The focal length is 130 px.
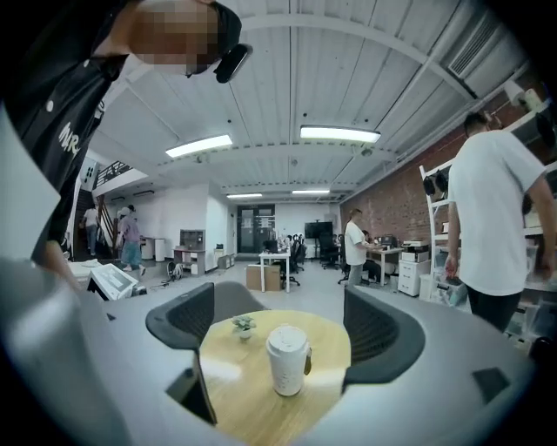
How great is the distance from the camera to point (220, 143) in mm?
1742

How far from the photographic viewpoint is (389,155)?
2264mm

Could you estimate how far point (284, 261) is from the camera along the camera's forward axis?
307.1 centimetres

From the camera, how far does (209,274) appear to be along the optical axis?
3437 mm

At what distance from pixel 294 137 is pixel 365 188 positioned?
2931mm

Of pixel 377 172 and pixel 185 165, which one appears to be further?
pixel 377 172

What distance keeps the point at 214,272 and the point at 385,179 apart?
18.363 feet

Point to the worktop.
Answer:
(240, 383)

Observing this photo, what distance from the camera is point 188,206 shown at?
378.5cm

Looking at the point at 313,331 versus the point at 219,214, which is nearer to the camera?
the point at 313,331

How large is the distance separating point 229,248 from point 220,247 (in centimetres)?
157.6

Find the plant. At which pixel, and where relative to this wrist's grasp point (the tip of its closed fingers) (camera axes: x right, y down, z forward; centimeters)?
(244, 327), offset (-11.8, 35.1, 30.7)

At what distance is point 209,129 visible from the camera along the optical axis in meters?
1.86

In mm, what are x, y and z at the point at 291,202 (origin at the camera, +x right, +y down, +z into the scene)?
(623, -818, 5725)

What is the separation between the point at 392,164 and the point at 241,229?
583.2 cm

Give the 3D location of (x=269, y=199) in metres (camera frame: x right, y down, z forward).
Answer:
(-0.333, -0.965, 5.686)

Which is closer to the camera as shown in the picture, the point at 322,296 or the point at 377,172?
the point at 322,296

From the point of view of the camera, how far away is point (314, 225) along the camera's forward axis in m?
5.57

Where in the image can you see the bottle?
(288, 358)

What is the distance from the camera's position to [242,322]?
1.379 feet
